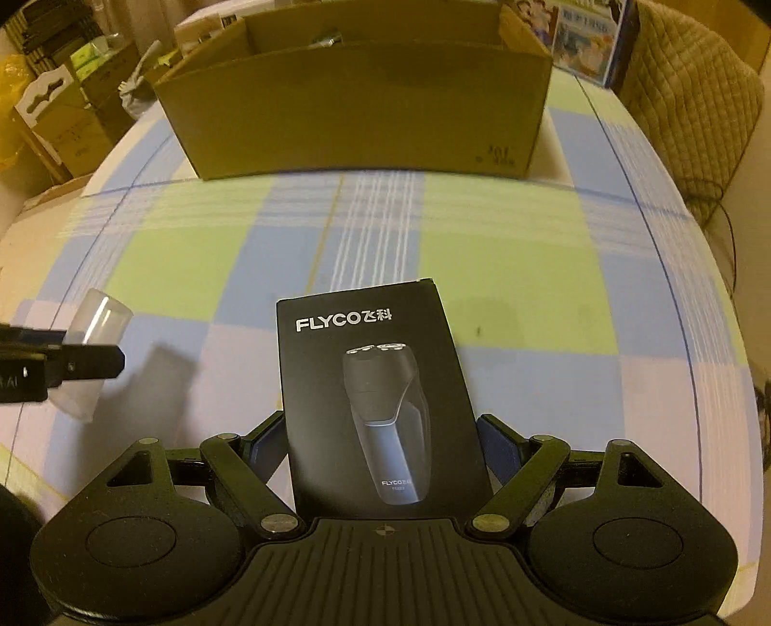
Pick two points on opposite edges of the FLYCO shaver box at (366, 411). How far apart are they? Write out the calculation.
True size ≈ 6.4 cm
Endpoints: (286, 423), (468, 398)
Size in pixels = √((468 − 286)² + (423 − 398)²) = 184 px
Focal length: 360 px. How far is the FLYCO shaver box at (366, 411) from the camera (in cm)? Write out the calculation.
Distance = focal length × true size ÷ size in pixels = 360 × 6.4 ÷ 184 = 12.5 cm
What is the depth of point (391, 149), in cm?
29.1
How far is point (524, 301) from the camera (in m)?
0.24
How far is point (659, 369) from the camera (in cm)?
21.2
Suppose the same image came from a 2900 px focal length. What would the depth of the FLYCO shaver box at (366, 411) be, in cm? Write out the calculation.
Distance = focal length × true size ÷ size in pixels = 2900 × 6.4 ÷ 184 = 100.9 cm
